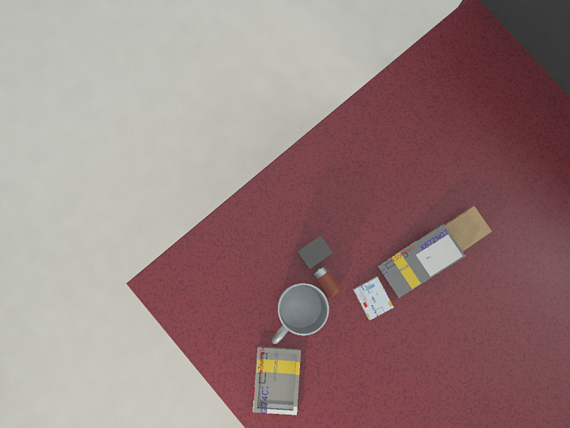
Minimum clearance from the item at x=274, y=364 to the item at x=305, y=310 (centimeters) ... 2 cm
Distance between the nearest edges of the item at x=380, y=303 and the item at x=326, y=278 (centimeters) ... 2 cm
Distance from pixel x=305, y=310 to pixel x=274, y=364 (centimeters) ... 11 cm
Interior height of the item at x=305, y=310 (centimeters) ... 7 cm
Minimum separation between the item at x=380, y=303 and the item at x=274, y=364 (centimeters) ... 13 cm
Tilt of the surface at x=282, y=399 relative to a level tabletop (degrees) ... 0 degrees
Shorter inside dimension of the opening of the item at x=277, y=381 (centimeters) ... 6 cm
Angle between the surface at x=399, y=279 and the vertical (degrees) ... 78 degrees
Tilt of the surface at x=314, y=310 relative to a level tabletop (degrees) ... 0 degrees
